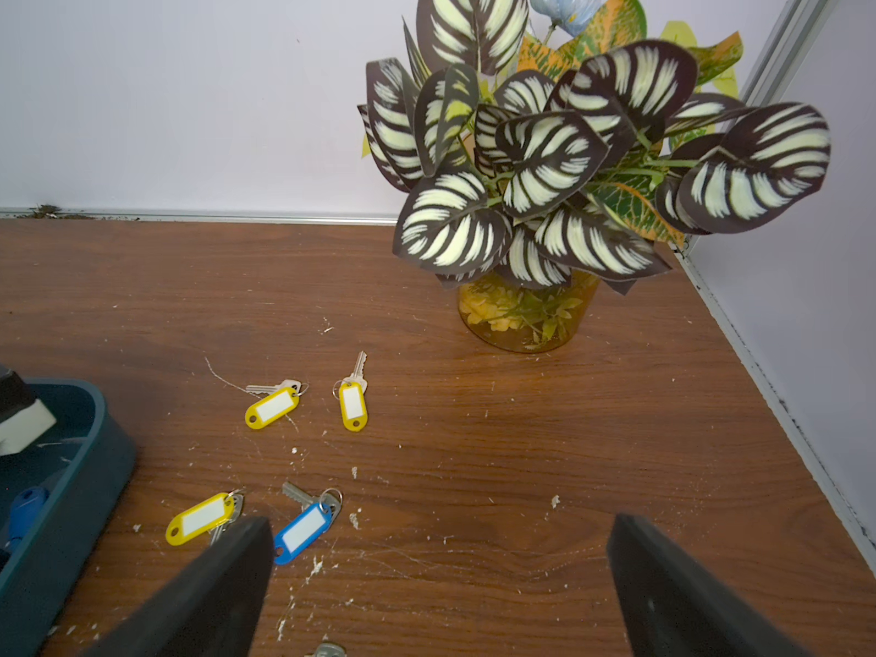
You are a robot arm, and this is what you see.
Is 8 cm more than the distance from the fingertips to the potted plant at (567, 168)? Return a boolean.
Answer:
false
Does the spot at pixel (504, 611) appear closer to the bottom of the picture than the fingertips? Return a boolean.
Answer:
true
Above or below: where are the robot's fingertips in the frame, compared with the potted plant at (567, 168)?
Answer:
below
